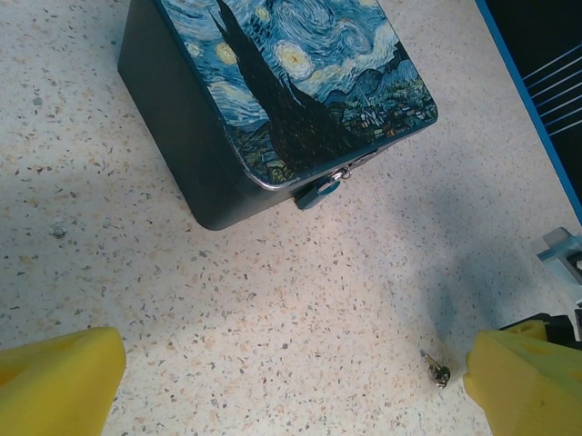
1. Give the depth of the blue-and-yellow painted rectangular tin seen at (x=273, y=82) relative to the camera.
Its depth is about 17.4 cm.
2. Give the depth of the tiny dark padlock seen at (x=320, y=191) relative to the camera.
Its depth is about 23.3 cm.
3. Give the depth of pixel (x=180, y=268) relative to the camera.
Its depth is about 19.6 cm.
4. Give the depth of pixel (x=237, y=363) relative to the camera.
Its depth is about 19.6 cm.
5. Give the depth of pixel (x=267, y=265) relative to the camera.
Its depth is about 22.6 cm.
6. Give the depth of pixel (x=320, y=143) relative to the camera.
Its depth is about 17.8 cm.
